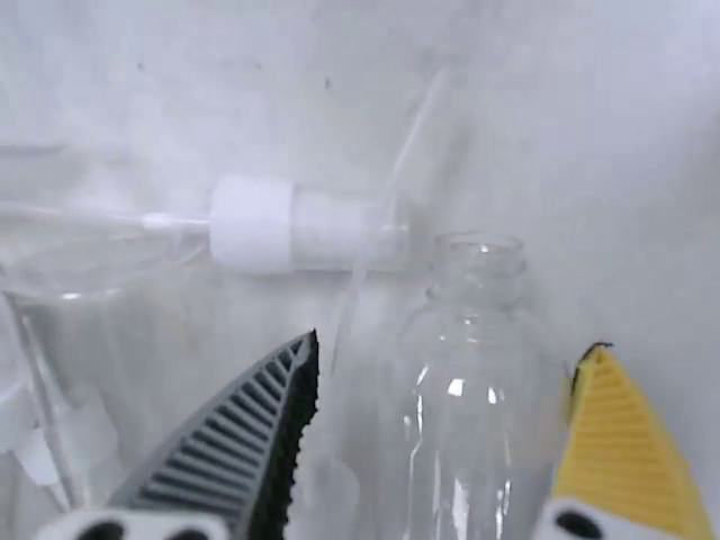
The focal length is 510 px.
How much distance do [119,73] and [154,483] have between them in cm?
11.2

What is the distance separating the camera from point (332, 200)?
0.140 meters

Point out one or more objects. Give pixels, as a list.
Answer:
- clear bottle [478, 372]

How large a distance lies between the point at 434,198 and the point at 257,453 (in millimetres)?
79

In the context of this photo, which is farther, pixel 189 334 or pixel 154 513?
pixel 189 334

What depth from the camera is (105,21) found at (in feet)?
0.452

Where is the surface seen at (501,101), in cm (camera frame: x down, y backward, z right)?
(-4.3, -12.7, 3.5)

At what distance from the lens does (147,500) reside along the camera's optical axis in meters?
0.080

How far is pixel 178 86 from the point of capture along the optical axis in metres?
0.140

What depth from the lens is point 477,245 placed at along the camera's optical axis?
0.136 meters

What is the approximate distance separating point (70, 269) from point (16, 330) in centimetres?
3.1

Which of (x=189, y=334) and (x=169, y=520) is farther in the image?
(x=189, y=334)

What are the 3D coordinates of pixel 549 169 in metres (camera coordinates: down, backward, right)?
(-0.026, -0.129, 0.048)

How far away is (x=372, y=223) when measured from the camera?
0.457ft

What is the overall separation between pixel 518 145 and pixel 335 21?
0.057m

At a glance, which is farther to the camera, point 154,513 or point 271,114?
point 271,114

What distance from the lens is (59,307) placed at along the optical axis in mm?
163

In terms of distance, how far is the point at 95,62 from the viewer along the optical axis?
0.141 meters
